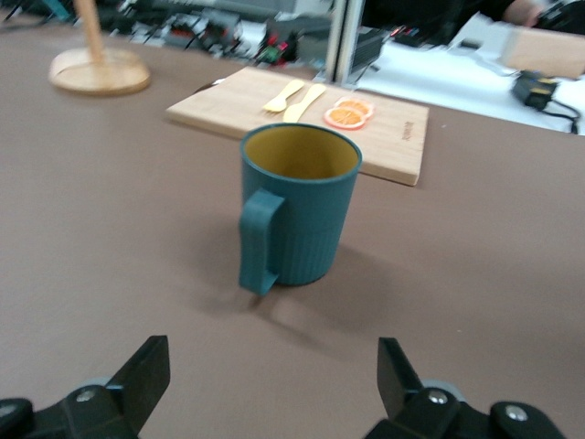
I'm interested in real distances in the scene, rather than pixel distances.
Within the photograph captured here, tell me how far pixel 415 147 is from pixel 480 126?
0.695ft

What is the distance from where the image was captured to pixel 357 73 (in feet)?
2.550

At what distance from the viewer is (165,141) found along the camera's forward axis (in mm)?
426

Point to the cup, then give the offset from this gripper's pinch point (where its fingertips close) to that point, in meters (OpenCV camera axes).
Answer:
[298, 206], offset (0.012, -0.073, 0.054)

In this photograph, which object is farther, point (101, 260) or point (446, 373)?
point (101, 260)

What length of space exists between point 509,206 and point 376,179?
152 mm

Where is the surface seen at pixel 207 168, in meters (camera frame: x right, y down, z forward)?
(-0.097, -0.060, 0.388)

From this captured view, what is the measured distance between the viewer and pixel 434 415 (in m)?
0.096

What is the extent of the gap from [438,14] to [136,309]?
1312 millimetres

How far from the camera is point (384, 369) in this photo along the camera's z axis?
139mm

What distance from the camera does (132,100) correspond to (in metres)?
0.512

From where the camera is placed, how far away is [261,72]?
626 mm

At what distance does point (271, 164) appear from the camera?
274 mm

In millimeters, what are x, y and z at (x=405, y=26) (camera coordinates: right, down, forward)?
(375, -670, 1199)

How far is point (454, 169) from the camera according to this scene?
45.0 centimetres

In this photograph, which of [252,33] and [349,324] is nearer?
[349,324]

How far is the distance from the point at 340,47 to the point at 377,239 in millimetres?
434

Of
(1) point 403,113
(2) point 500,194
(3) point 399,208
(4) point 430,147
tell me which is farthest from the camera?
(1) point 403,113
